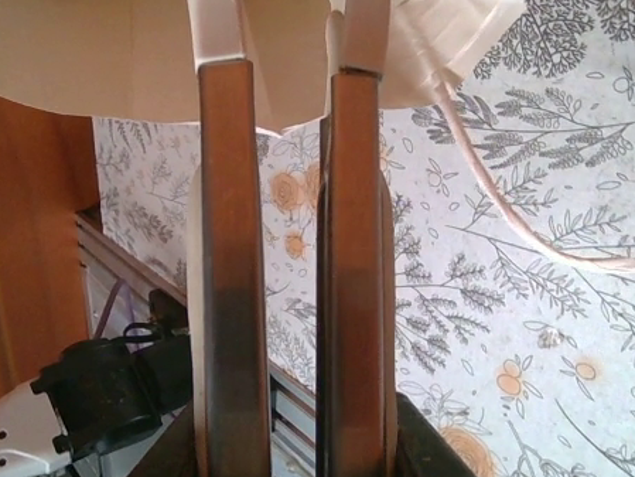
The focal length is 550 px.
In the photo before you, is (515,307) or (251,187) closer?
(251,187)

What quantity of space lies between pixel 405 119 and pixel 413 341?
0.130m

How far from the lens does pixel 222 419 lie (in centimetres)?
7.4

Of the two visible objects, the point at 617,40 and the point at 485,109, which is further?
the point at 485,109

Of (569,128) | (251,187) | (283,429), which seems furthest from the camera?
(283,429)

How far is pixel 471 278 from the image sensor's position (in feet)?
0.957

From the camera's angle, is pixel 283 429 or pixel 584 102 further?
pixel 283 429

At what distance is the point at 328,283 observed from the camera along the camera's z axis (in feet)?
0.251

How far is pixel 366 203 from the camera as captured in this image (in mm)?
78

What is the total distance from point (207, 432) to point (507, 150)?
0.732 feet

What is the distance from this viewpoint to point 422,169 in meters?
0.298

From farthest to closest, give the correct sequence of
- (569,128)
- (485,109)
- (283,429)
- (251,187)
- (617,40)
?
1. (283,429)
2. (485,109)
3. (569,128)
4. (617,40)
5. (251,187)

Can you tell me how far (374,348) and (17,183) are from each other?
0.684 metres

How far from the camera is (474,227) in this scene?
0.928 ft

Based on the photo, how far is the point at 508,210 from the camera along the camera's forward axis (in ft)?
0.861

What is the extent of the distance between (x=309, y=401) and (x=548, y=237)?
235mm

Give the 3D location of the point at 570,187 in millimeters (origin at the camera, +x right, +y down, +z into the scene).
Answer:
(109, -22, 244)

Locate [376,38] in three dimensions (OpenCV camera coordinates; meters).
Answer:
(0.009, -0.030, 0.084)

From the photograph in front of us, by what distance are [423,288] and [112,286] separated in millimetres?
481

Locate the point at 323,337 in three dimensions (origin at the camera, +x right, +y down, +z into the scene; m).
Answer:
(0.001, 0.014, 0.077)

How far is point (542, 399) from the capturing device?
0.913 feet

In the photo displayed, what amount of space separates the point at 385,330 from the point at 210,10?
0.053 metres

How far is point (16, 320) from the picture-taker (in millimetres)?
707
